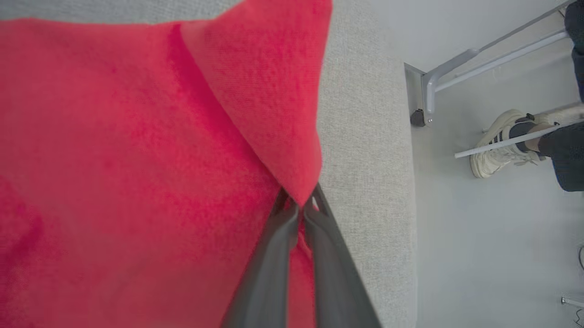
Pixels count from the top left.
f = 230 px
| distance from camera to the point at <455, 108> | 907mm |
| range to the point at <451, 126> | 909mm |
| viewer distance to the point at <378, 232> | 239mm |
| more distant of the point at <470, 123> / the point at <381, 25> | the point at <470, 123> |
